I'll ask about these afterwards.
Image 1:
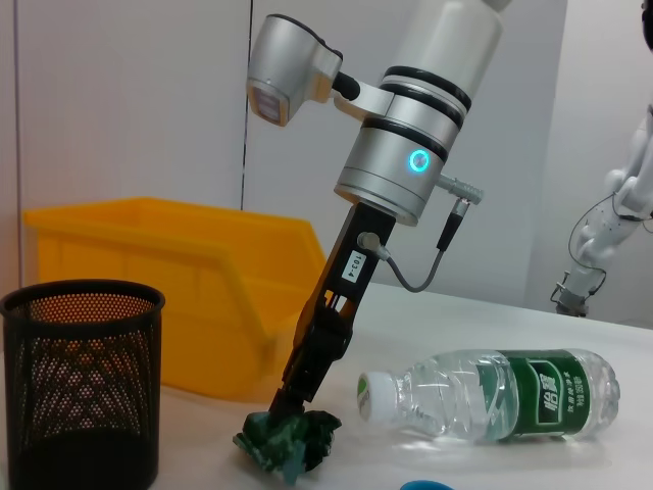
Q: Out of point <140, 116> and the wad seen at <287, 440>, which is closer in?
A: the wad seen at <287, 440>
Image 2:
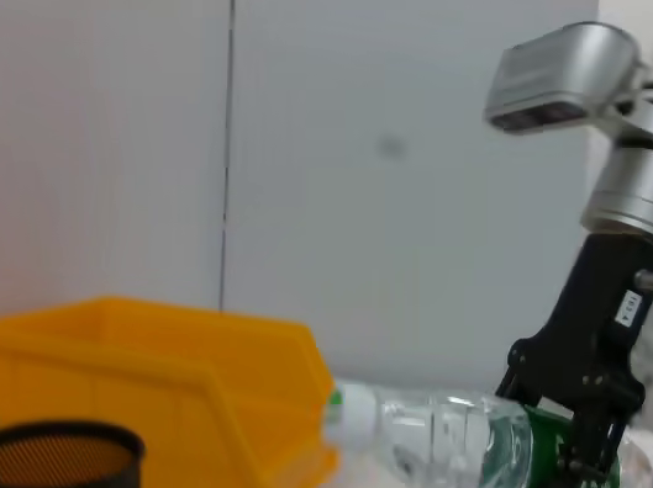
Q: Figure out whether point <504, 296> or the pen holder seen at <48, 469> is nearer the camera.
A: the pen holder seen at <48, 469>
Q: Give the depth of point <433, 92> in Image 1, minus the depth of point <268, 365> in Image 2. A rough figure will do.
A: -9 inches
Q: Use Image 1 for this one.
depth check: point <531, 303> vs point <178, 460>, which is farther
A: point <531, 303>
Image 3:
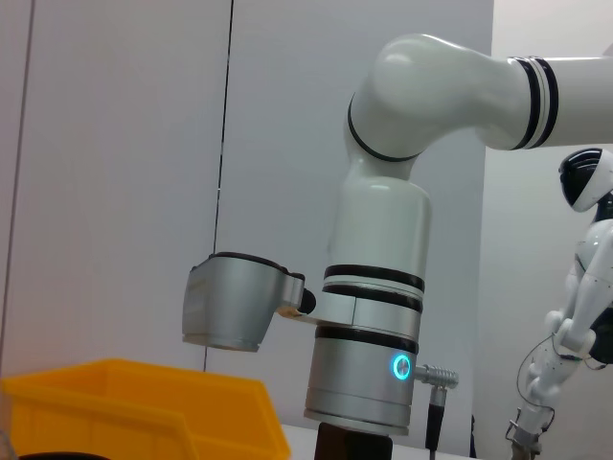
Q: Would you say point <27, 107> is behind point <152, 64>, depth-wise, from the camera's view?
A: no
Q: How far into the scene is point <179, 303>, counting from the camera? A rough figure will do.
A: 32 inches
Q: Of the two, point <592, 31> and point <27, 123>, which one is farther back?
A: point <592, 31>
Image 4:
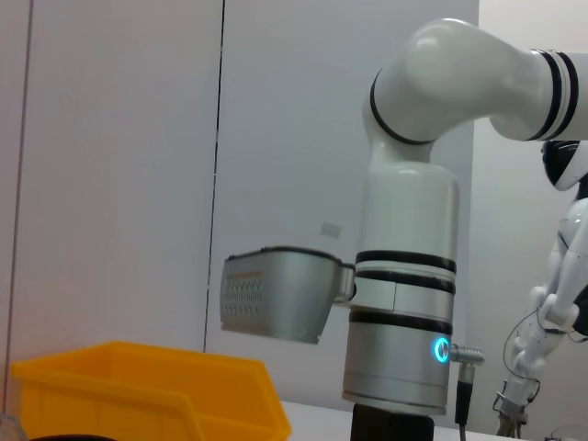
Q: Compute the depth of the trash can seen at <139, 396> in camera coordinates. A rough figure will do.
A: 18 inches
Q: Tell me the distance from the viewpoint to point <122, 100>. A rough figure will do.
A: 26 inches
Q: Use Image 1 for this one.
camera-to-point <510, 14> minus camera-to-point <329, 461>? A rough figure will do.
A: 14 inches
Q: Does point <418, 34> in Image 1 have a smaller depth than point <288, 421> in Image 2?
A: yes
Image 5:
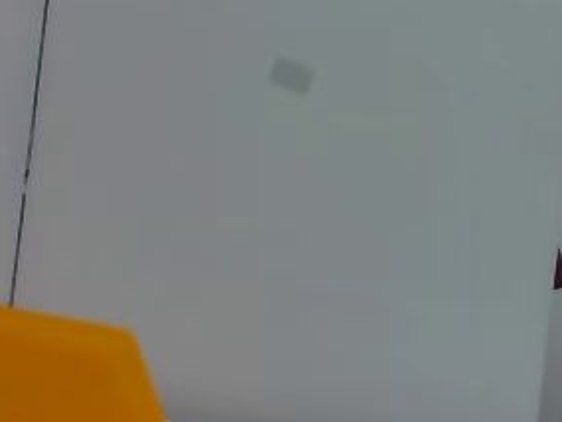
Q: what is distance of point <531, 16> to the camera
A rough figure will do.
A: 33 inches
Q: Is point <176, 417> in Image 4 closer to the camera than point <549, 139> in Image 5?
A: yes
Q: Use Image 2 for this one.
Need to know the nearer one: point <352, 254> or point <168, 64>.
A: point <168, 64>
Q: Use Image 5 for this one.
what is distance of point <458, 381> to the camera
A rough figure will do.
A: 34 inches
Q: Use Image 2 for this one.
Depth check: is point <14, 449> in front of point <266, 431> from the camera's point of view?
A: yes
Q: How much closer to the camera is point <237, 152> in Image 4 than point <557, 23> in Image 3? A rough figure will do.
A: 57 inches
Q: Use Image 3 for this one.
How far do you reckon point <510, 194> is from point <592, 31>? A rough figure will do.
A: 28 inches
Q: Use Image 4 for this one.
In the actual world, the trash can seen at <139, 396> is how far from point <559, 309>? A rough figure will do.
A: 65 inches
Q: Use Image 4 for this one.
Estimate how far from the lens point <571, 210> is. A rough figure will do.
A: 78 inches
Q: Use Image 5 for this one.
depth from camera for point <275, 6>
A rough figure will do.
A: 34 inches
